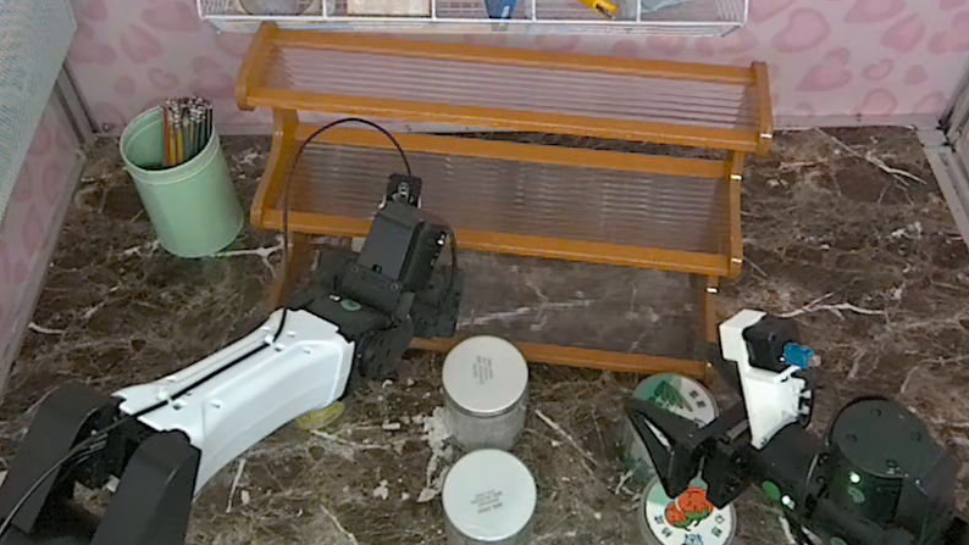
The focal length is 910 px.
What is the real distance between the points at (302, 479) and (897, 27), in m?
0.904
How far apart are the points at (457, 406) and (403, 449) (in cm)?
10.9
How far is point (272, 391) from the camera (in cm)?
57.2
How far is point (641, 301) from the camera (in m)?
1.057
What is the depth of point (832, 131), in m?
1.225
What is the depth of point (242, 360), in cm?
57.5
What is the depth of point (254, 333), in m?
0.619
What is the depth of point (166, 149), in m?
1.027
